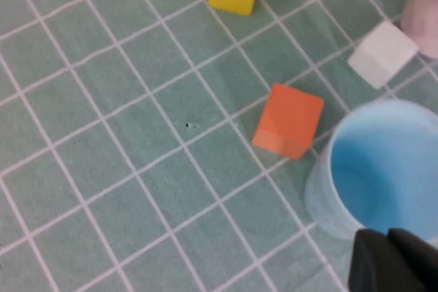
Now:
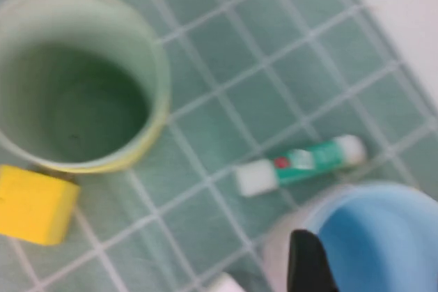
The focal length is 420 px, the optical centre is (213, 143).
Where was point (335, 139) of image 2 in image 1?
out of view
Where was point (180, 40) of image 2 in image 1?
out of view
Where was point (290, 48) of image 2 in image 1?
out of view
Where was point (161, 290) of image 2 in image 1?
[327, 48]
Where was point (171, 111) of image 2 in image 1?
out of view
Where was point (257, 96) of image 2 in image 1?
out of view
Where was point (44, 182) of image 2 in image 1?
out of view
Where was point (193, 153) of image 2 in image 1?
out of view
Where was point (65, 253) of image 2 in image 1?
[253, 22]
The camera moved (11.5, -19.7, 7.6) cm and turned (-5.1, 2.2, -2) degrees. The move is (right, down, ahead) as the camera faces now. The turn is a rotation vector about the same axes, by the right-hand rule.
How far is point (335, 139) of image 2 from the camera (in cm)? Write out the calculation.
Match in image 1: out of view, so can't triangulate
Depth by eye ≈ 29.5 cm
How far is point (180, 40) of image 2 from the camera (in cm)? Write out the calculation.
Match in image 1: out of view, so can't triangulate
Depth by eye ≈ 29.9 cm
